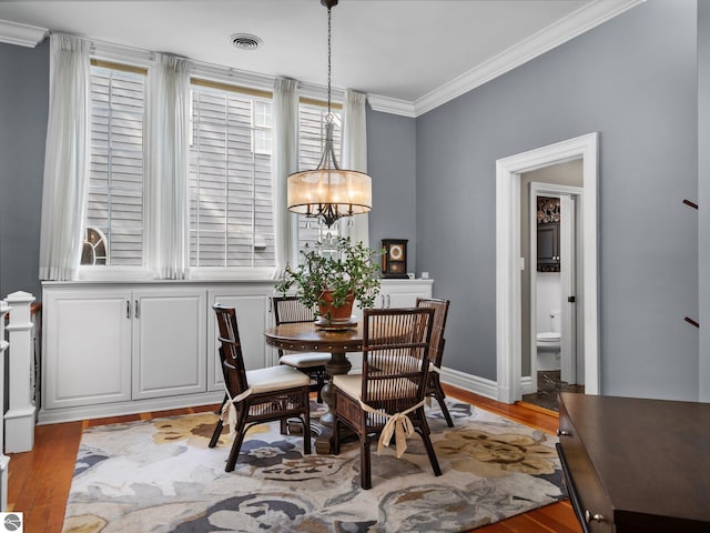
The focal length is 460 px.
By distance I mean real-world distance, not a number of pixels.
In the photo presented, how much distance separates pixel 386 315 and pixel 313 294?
0.81m

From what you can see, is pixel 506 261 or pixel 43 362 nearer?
pixel 43 362

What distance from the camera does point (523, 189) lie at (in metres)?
4.29

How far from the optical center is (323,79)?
4523mm

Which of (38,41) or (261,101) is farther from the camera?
(261,101)

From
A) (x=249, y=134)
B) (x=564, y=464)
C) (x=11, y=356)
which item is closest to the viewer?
(x=564, y=464)

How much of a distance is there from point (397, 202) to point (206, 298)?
7.60ft

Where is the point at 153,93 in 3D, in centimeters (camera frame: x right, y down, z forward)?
(-173, -149, 396)

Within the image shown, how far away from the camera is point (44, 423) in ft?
11.1

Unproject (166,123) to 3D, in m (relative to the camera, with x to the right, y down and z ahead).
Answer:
(-1.61, -1.22, 3.95)

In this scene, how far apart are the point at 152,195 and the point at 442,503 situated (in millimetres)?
3215

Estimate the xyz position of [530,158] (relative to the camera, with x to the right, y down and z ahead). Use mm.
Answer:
(1429, -879, 3738)

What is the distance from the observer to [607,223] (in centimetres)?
312

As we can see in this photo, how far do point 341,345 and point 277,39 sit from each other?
103 inches

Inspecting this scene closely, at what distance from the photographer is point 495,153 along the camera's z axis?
13.6 ft

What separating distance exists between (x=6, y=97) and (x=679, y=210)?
4742 millimetres

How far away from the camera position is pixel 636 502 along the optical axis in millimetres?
663

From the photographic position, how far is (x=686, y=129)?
2.67 metres

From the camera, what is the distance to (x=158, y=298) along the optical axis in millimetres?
3744

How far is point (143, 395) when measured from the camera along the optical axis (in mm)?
3701

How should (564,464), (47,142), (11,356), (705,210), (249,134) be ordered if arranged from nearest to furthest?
1. (564,464)
2. (705,210)
3. (11,356)
4. (47,142)
5. (249,134)

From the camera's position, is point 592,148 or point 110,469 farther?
point 592,148

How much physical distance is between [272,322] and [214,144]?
1721 millimetres
